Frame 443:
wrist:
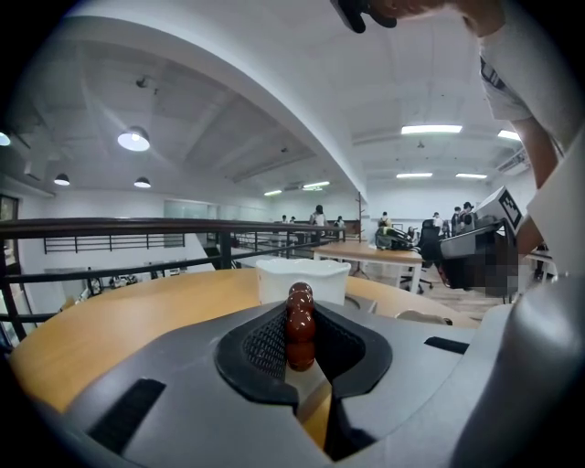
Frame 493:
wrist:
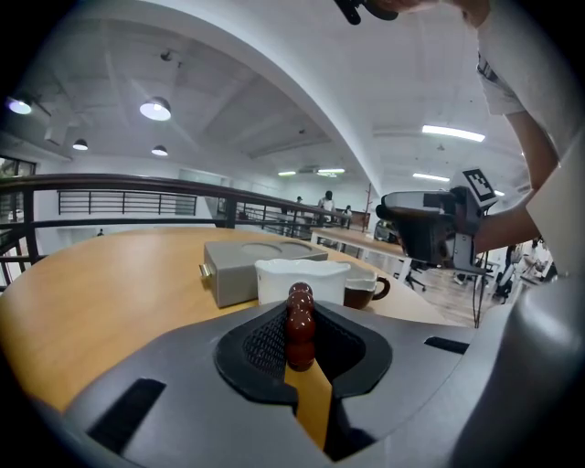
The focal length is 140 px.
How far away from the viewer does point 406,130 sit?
2.4 m
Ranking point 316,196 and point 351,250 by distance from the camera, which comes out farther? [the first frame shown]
Point 316,196
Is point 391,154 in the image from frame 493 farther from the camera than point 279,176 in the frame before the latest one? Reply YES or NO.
NO
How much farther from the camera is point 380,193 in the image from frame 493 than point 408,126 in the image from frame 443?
3.3 m
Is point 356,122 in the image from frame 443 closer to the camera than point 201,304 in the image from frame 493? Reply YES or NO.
NO
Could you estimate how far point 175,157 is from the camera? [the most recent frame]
3.7 m
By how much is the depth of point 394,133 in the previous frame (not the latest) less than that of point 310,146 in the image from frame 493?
1.8 m
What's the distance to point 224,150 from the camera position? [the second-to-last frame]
3.8 m
